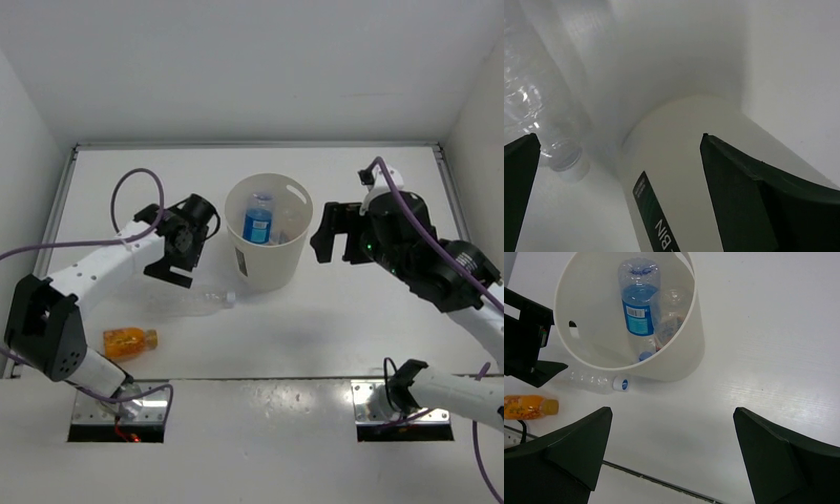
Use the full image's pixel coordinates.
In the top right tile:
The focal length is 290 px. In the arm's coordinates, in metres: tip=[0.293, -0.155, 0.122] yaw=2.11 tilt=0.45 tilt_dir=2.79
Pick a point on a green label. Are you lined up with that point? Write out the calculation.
Green label: at (655, 241)
Spot straight below the gripper: (572, 51)
Offset right in the image ≈ 0.023 m
Offset up in the image ≈ -0.096 m
Image right, in the arm's axes = (cos(yaw), sin(yaw)) = (cos(2.11), sin(2.11)) = (-0.513, 0.858)
Image up, in the arm's axes = (-sin(yaw), cos(yaw)) = (-0.858, -0.513)
Move = offset right * image right + offset up * image up = 0.023 * (-0.513, 0.858) + (-0.096) * (-0.858, -0.513) = (0.071, 0.069) m
Target = tip + move = (0.293, -0.155) + (0.071, 0.069) = (0.364, -0.086) m
Distance to move = sqrt(0.071^2 + 0.069^2) = 0.099 m
Lined up (within 0.02 m)? 0.099 >= 0.02, so no
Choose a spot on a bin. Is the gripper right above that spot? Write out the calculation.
Bin: at (684, 163)
Spot straight below the gripper: (572, 51)
Offset right in the image ≈ 0.063 m
Offset up in the image ≈ -0.068 m
Image right, in the arm's axes = (cos(yaw), sin(yaw)) = (cos(2.11), sin(2.11)) = (-0.513, 0.858)
Image up, in the arm's axes = (-sin(yaw), cos(yaw)) = (-0.858, -0.513)
Move = offset right * image right + offset up * image up = 0.063 * (-0.513, 0.858) + (-0.068) * (-0.858, -0.513) = (0.026, 0.089) m
Target = tip + move = (0.293, -0.155) + (0.026, 0.089) = (0.319, -0.066) m
Distance to move = sqrt(0.026^2 + 0.089^2) = 0.093 m
Lined up (within 0.02 m)? 0.093 >= 0.02, so no
